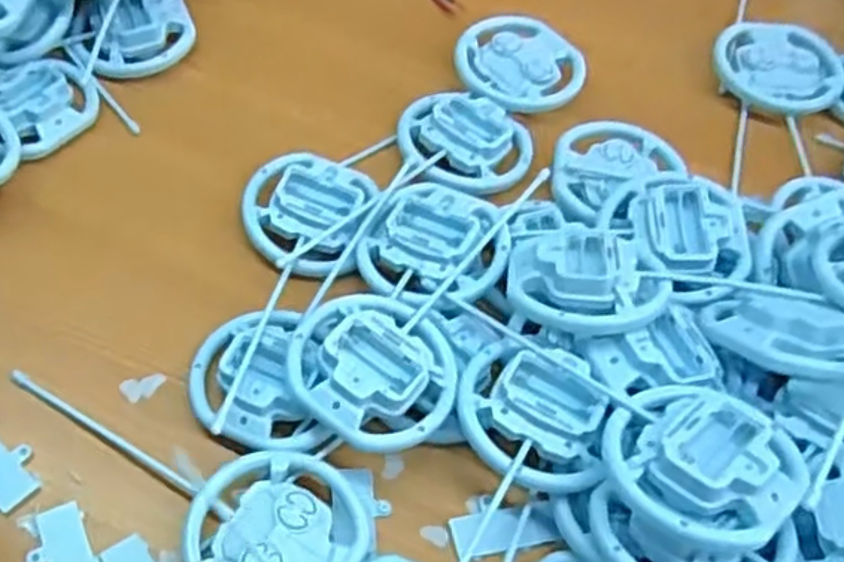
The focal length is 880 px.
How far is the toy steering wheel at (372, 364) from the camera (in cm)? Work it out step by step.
Opposite edges: (286, 373), (459, 373)
Actual size ~ 10.5 cm
Size in pixels = 459 - 286 = 173 px
Distance = focal length * actual size / size in pixels = 880 * 10.5 / 173 = 53.4 cm
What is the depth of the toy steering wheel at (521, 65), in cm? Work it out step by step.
Opposite edges: (453, 64), (587, 64)
Actual size ~ 11.0 cm
Size in pixels = 587 - 453 = 134 px
Distance = focal length * actual size / size in pixels = 880 * 11.0 / 134 = 72.2 cm
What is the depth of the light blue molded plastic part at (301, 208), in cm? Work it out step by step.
Opposite edges: (328, 158), (274, 266)
Actual size ~ 8.7 cm
Size in pixels = sqrt((328 - 274)**2 + (266 - 158)**2) = 121 px
Distance = focal length * actual size / size in pixels = 880 * 8.7 / 121 = 63.3 cm
